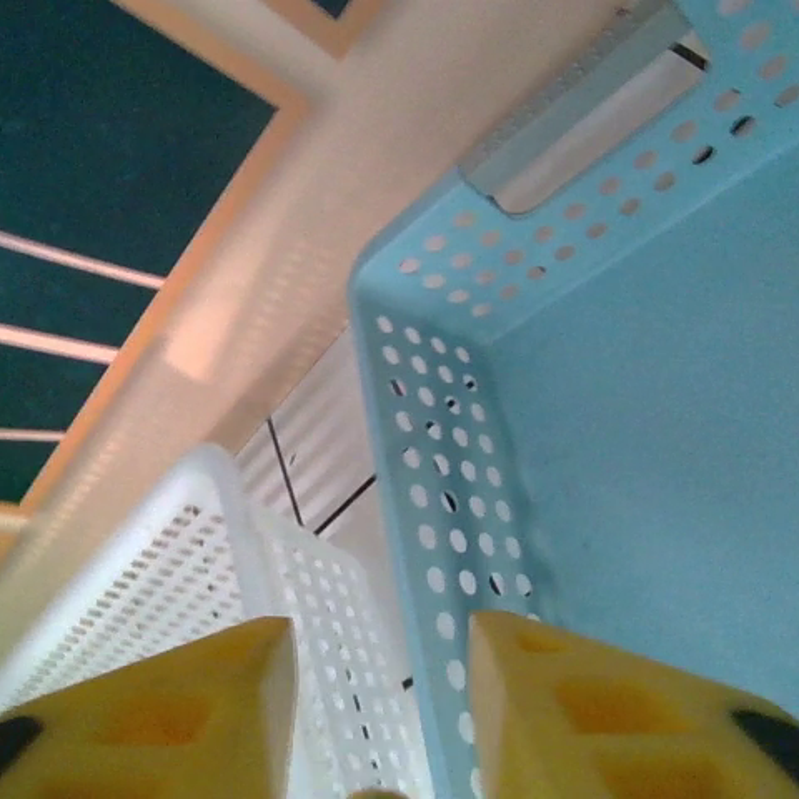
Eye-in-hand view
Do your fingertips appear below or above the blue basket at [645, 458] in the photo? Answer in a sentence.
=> In the photo, the fingertips are below the blue basket at [645, 458].
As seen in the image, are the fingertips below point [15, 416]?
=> Yes.
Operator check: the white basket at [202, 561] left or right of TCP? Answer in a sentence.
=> The side of the gripper that the white basket at [202, 561] is on is the left.
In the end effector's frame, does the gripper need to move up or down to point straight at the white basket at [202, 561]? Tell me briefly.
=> It's down.
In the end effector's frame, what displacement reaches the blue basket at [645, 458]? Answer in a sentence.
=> Move the gripper 3.9 inches right, 2.0 inches down and 5.4 inches forward.
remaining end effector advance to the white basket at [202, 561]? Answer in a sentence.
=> The remaining forward travel before the fingers are even with the white basket at [202, 561] is 7.6 inches.
